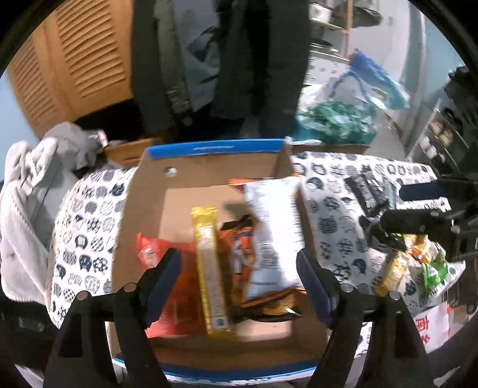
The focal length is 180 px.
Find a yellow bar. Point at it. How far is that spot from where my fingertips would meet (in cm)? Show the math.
Where the fingertips would meet: at (237, 248), depth ≈ 13.1 cm
Yellow bar: at (209, 269), depth ≈ 23.9 cm
Forward = object depth - fingertip depth = 23.9 - 13.1 = 10.8 cm
Right of the fingertips ≈ -3.9 cm
Down from the fingertips ≈ 5.9 cm
Straight-line distance = sqrt(forward^2 + right^2 + down^2) = sqrt(10.8^2 + (-3.9)^2 + 5.9^2) = 12.9 cm
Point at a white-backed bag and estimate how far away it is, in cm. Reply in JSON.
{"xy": [272, 233], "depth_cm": 17.0}
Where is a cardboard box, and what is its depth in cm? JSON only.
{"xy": [149, 191], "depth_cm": 27.3}
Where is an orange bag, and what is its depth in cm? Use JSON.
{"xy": [236, 251], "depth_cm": 21.2}
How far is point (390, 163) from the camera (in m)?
0.371
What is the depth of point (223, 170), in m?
0.313
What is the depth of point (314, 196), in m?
0.321
